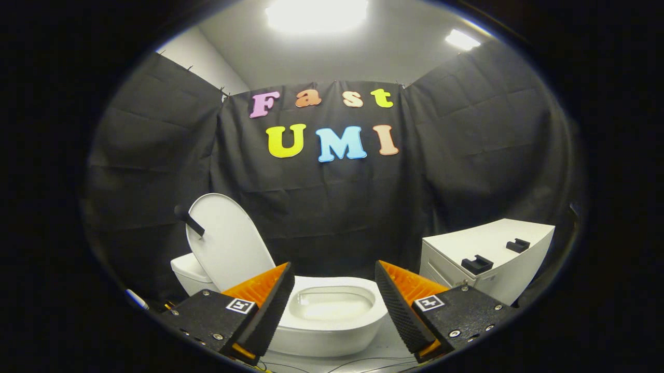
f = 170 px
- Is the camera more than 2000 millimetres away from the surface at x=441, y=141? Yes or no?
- no
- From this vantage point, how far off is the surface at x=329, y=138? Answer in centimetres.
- The camera is 116.3 centimetres from the surface at x=329, y=138.
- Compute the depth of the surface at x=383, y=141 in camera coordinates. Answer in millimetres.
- I'd estimate 1188 millimetres.
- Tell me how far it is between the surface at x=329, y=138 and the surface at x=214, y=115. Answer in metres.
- Best guess: 1.026 metres.
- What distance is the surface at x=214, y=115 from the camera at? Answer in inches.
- About 38.9 inches.
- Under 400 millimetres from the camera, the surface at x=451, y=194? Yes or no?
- no
